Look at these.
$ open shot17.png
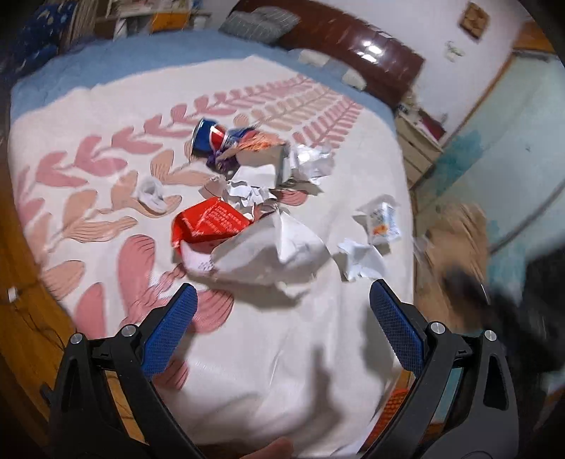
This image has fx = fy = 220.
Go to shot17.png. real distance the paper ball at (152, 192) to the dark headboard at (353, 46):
76.1 in.
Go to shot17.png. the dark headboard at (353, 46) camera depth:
49.7 in.
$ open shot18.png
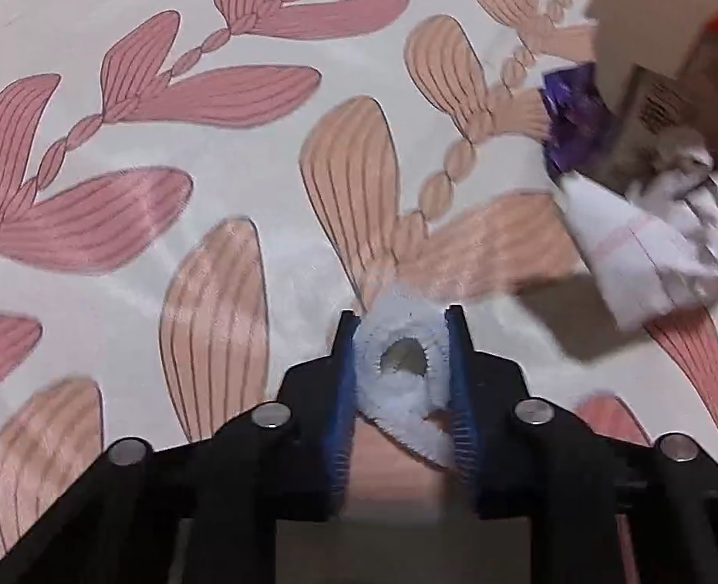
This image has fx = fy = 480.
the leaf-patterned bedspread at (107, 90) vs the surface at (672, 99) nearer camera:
The surface at (672, 99).
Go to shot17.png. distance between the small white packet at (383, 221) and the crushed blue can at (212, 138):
10.7 in.
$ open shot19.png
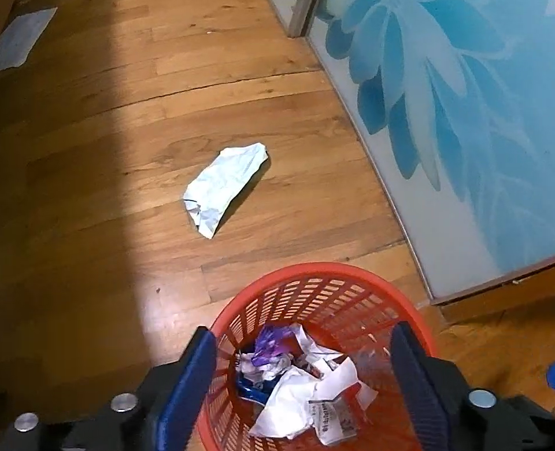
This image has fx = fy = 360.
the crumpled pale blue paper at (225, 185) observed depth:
24.8 in.
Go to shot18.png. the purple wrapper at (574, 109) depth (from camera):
5.7 in.
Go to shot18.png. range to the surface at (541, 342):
4.4 in.
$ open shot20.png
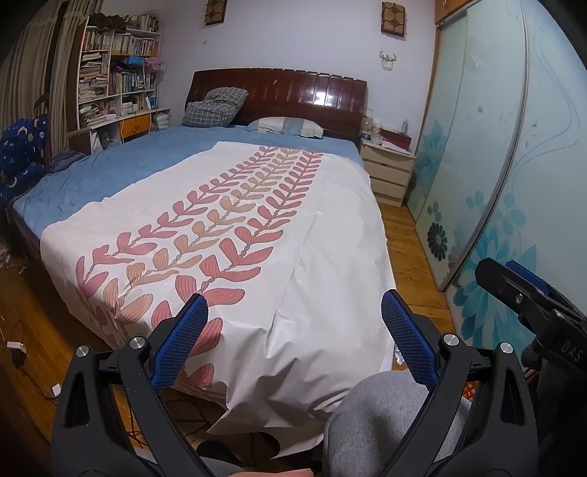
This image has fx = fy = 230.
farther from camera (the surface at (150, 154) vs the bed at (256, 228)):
The surface at (150, 154).
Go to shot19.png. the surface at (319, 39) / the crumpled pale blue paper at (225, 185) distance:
18.0 in.
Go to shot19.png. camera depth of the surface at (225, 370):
19.2 in.
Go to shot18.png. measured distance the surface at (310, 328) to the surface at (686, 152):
4.3 in.
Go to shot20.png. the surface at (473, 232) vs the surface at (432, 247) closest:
The surface at (473, 232).
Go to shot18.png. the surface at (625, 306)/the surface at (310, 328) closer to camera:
The surface at (625, 306).
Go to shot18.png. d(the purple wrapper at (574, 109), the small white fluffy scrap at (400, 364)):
4.2 in.
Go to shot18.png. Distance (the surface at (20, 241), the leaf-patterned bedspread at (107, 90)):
2.9 in.
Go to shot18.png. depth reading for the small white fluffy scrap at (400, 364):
4.5 in.
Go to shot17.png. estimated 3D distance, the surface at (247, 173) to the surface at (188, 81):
19.2 in.
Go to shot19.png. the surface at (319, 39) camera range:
30.9 in.
